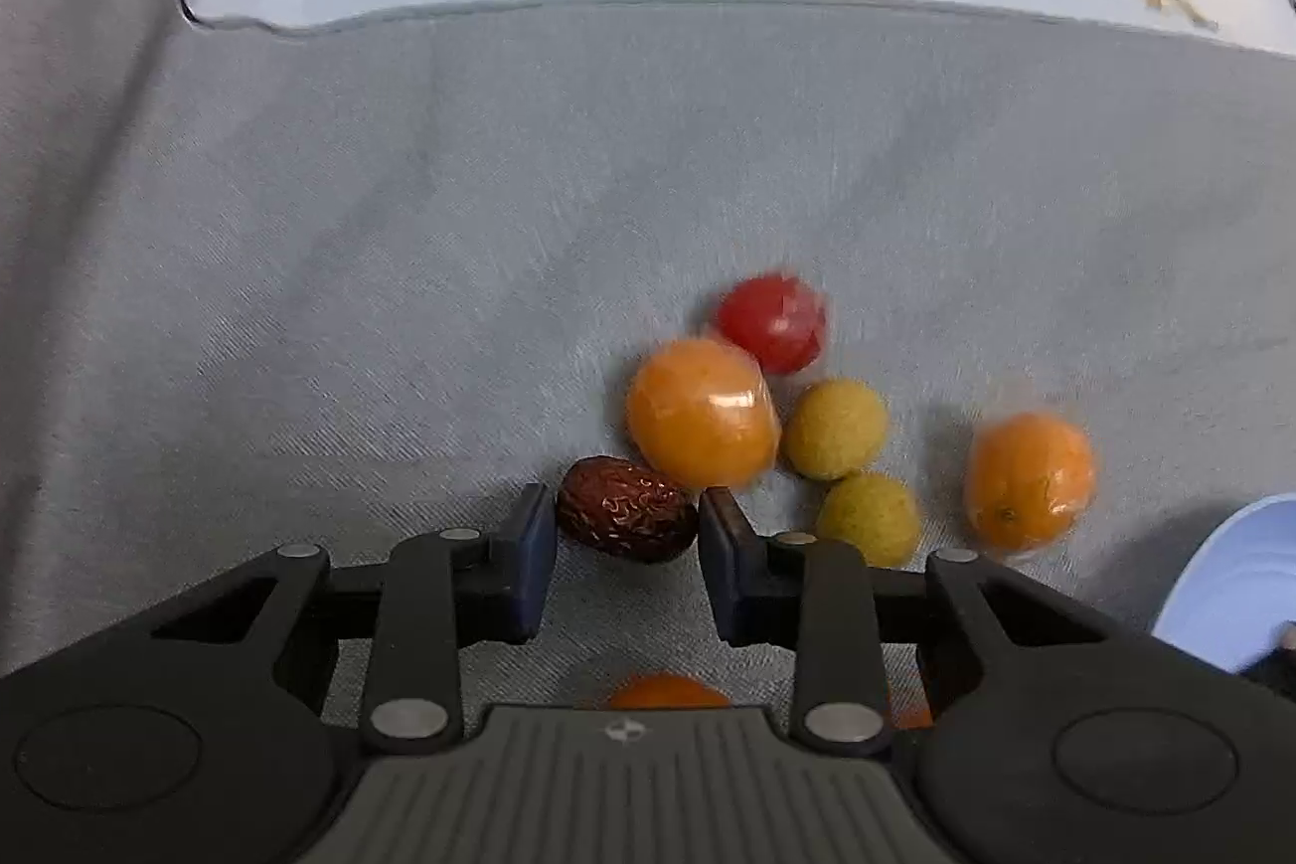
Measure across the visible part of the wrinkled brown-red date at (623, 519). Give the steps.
Actual size ≈ 2.1 cm
Opposite edges: (609, 555), (645, 467)
Size in the image = √((645 − 609)² + (555 − 467)²) = 95 px
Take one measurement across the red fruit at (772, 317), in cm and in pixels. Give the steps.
Actual size ≈ 3.1 cm
Opposite edges: (734, 286), (820, 356)
Size in the image = √((820 − 734)² + (356 − 286)²) = 111 px
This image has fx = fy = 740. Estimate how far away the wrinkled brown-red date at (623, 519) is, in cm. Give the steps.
Distance from the camera = focal length × actual size / size in the image = 740 × 2.1 / 95 = 16.4 cm
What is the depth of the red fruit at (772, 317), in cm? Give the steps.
Distance from the camera = focal length × actual size / size in the image = 740 × 3.1 / 111 = 20.7 cm
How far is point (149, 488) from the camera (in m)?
0.175
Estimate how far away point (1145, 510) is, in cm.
19.6
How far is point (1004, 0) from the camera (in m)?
0.335
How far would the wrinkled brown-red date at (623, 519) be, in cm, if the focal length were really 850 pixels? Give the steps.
Distance from the camera = focal length × actual size / size in the image = 850 × 2.1 / 95 = 18.8 cm
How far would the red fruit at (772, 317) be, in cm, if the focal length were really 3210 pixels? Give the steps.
Distance from the camera = focal length × actual size / size in the image = 3210 × 3.1 / 111 = 89.6 cm
